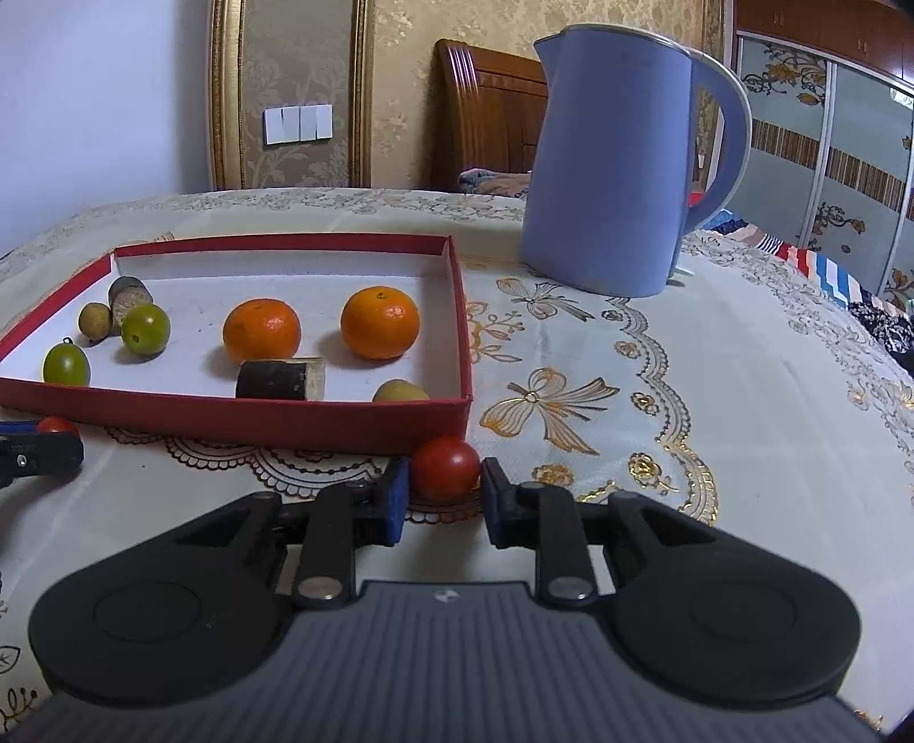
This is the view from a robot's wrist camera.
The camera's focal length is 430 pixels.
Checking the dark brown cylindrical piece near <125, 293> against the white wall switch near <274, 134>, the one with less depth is the dark brown cylindrical piece.
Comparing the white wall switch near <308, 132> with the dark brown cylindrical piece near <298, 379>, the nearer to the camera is the dark brown cylindrical piece.
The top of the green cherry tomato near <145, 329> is 0.031 m above the table.
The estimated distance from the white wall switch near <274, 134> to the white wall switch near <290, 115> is 0.060 m.
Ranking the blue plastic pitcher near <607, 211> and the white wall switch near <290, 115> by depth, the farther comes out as the white wall switch.
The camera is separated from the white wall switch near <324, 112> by 0.901 m.
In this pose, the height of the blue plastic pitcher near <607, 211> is 0.217 m.
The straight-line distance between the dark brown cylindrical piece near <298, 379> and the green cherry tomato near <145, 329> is 0.134 m.
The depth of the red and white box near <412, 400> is 0.178 m.
